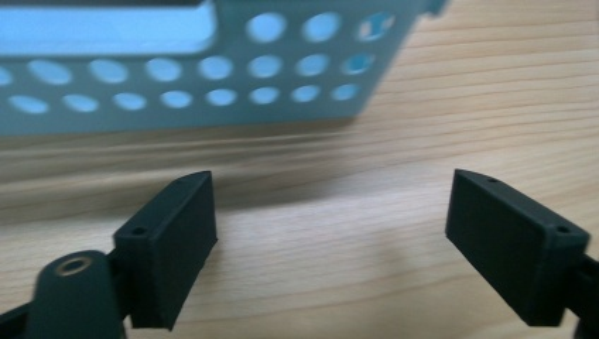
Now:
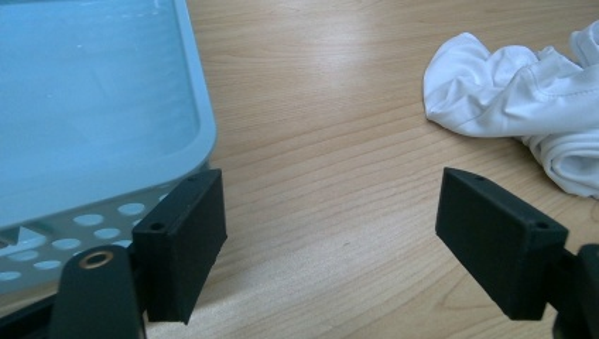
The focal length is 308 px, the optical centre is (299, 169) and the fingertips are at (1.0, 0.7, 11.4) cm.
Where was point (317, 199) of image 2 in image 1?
[477, 105]
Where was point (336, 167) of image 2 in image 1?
[496, 75]
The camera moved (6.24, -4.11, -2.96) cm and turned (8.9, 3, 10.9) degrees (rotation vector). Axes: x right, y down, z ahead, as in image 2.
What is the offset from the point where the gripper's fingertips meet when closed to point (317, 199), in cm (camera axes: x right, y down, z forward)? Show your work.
Same point in image 1: (477, 105)
Lens distortion: small
Without the rotation = (477, 105) rotated by (-8.9, -3, -10.9) degrees = (442, 125)
Shift in x = 442 - 317 = 125 px
Pixels from centre = 442 - 299 = 143 px
Depth = (focal length · move right - pixels from centre · move ahead) / shift = (308 · 6.24 - 143 · (-2.96)) / 125 = (1921.92 - (-423.28)) / 125 = 2345.2 / 125 = 18.8 cm
Right of the camera = (x - centre x) · depth / focal length = (317 - 299) · 18.8 / 308 = 1.1 cm
Down from the camera = (y - centre y) · depth / focal length = (199 - 169) · 18.8 / 308 = 1.8 cm
From the fingertips = (right, down, depth) - fingertips = (1.1, 1.8, 18.8) - (1.0, 0.7, 11.4) = (0.1, 1.1, 7.4) cm
Between the fingers? no
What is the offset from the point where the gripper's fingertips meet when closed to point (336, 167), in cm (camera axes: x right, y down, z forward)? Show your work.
Same point in image 1: (496, 75)
Lens distortion: small
Without the rotation = (496, 75) rotated by (-8.9, -3, -10.9) degrees = (451, 96)
Shift in x = 451 - 336 = 115 px
Pixels from centre = 451 - 299 = 152 px
Depth = (focal length · move right - pixels from centre · move ahead) / shift = (308 · 6.24 - 152 · (-2.96)) / 115 = (1921.92 - (-449.92)) / 115 = 2371.84 / 115 = 20.6 cm
Right of the camera = (x - centre x) · depth / focal length = (336 - 299) · 20.6 / 308 = 2.5 cm
Down from the camera = (y - centre y) · depth / focal length = (167 - 169) · 20.6 / 308 = -0.1 cm
From the fingertips = (right, down, depth) - fingertips = (2.5, -0.1, 20.6) - (1.0, 0.7, 11.4) = (1.5, -0.8, 9.2) cm
Between the fingers? no
